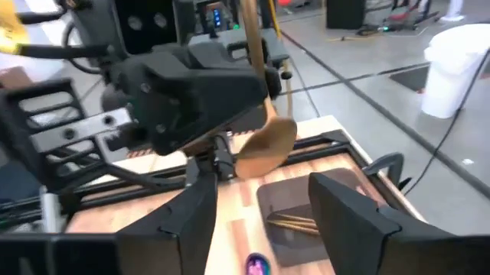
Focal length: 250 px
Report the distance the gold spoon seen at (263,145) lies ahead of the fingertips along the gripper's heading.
2 cm

